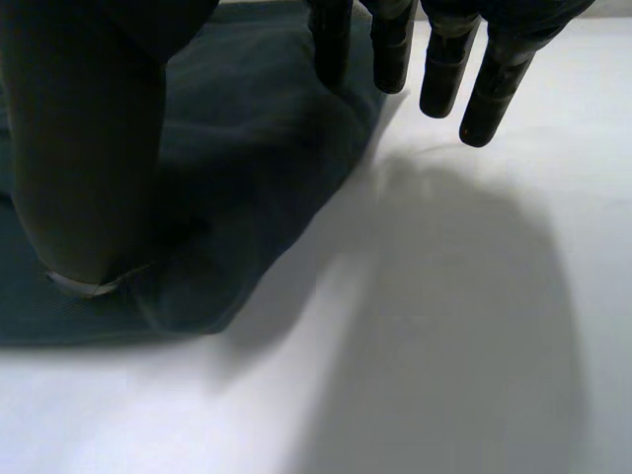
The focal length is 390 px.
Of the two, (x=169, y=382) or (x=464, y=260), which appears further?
(x=464, y=260)

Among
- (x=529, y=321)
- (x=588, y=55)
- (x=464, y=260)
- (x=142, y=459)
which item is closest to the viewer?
(x=142, y=459)

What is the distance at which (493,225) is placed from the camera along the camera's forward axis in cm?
15.2

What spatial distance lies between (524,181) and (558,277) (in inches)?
2.61

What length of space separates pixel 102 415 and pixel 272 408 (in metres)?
0.044

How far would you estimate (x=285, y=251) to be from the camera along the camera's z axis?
5.90 inches

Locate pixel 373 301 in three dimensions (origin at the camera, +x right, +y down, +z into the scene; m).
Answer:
(0.019, 0.022, 0.124)

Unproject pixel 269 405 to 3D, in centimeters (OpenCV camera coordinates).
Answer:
(-1.1, 4.4, 9.8)

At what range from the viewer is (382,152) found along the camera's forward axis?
8.36 inches

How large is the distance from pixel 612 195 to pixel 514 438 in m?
0.129

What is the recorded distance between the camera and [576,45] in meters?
0.387

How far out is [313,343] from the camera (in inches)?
4.44

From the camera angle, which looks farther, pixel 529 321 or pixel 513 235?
pixel 513 235

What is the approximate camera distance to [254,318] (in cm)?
12.2

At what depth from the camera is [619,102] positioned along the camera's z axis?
24.9 cm

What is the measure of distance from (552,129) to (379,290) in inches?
6.60

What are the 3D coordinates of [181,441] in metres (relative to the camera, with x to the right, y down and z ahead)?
(-0.031, 0.050, 0.092)

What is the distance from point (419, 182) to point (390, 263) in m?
0.061

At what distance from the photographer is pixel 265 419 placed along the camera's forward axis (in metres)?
0.096

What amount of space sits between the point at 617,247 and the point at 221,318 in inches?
5.49

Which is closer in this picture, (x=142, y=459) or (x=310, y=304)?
(x=142, y=459)

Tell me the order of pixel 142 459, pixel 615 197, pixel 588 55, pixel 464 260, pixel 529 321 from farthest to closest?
1. pixel 588 55
2. pixel 615 197
3. pixel 464 260
4. pixel 529 321
5. pixel 142 459

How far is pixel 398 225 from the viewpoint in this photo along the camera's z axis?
157mm
